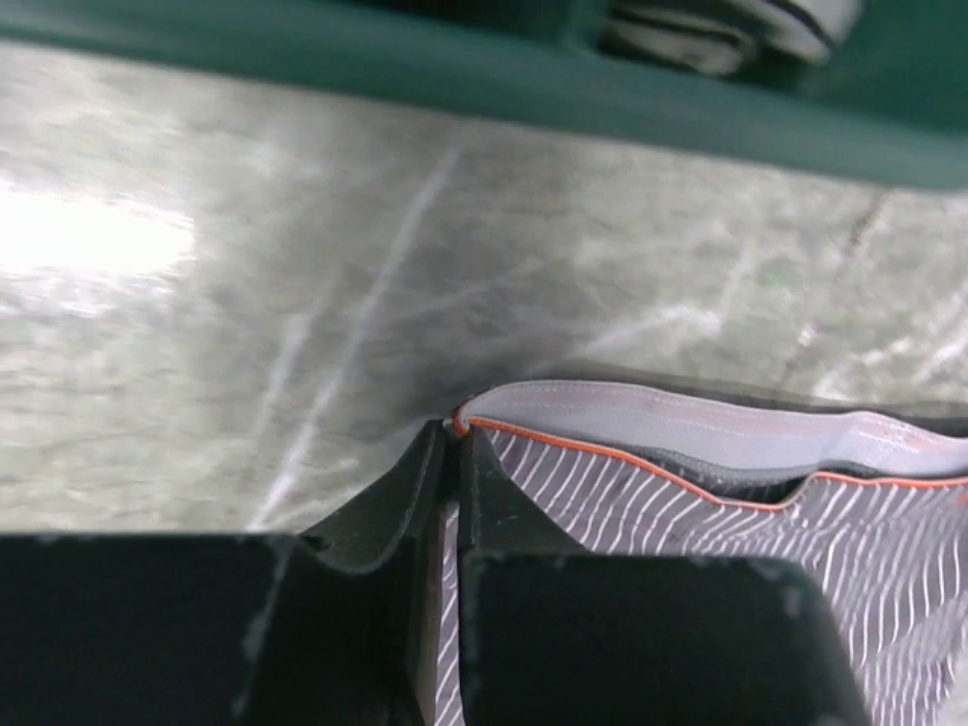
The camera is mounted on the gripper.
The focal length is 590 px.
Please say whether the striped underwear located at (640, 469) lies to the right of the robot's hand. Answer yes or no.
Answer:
Yes.
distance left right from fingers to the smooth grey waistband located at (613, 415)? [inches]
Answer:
Right by 1.7 inches.
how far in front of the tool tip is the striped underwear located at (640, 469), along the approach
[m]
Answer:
~0.010 metres.
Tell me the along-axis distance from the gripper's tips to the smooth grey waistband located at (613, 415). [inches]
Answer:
~0.7 inches.
